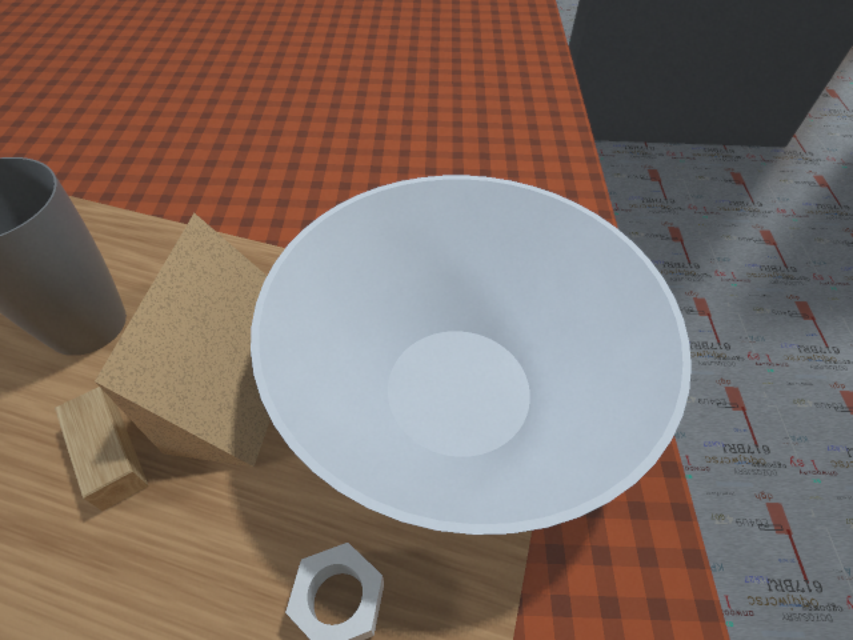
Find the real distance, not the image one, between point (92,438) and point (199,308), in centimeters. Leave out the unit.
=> 8.6
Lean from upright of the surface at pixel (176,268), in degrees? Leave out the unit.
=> 33
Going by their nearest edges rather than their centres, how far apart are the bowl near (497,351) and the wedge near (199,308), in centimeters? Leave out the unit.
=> 4.5
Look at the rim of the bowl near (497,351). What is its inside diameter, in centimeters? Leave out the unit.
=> 20.4
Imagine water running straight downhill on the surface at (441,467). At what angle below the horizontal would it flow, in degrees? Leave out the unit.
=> 53
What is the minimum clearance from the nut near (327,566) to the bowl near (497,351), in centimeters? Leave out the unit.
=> 3.9
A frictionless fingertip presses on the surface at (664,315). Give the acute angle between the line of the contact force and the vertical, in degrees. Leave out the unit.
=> 53
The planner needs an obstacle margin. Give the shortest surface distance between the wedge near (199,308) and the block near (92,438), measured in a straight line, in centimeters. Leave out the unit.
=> 1.2
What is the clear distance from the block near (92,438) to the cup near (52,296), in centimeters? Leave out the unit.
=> 4.2
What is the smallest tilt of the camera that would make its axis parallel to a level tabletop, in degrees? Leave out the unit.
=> 53
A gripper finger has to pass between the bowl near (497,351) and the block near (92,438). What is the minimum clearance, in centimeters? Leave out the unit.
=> 9.4
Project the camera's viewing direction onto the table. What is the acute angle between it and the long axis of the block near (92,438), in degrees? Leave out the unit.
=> 37
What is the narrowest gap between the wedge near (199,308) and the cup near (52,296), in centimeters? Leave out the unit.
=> 5.4
